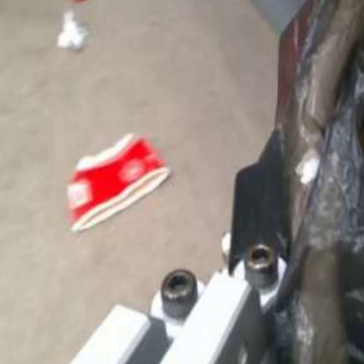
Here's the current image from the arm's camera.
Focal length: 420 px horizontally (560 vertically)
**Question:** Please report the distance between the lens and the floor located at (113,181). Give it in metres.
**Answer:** 0.751 metres

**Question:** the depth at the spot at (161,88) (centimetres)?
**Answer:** 89.2 centimetres

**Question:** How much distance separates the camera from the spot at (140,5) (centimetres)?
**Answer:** 108.7 centimetres

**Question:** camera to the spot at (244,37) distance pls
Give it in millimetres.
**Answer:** 957 millimetres

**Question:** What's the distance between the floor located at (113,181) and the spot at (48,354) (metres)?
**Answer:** 0.231 metres

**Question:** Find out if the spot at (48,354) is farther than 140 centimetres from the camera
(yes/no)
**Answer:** no

